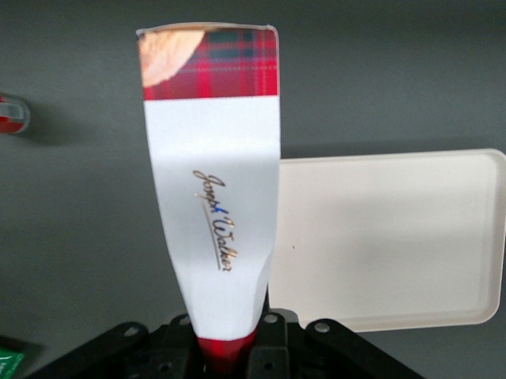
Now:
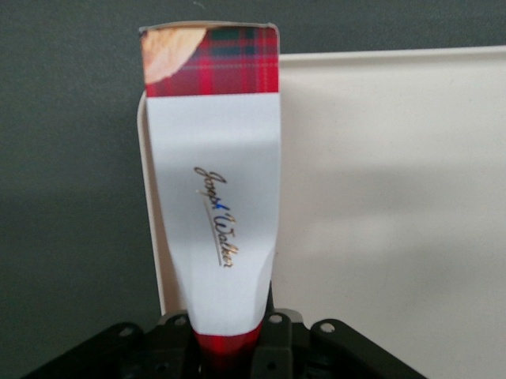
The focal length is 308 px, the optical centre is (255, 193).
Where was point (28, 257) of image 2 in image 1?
hidden
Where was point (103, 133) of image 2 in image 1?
hidden
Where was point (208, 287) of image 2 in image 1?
moved
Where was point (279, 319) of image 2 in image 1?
on the gripper
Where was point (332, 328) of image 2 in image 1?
on the gripper
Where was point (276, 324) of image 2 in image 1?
on the gripper
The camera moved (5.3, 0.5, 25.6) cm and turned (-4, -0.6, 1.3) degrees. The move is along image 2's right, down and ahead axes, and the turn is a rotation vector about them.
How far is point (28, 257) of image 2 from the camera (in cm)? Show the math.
Match in image 1: hidden, so can't triangulate
Depth by eye ~ 19.6 cm
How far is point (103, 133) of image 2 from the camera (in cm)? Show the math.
Match in image 1: hidden, so can't triangulate
Depth by eye ~ 18.2 cm
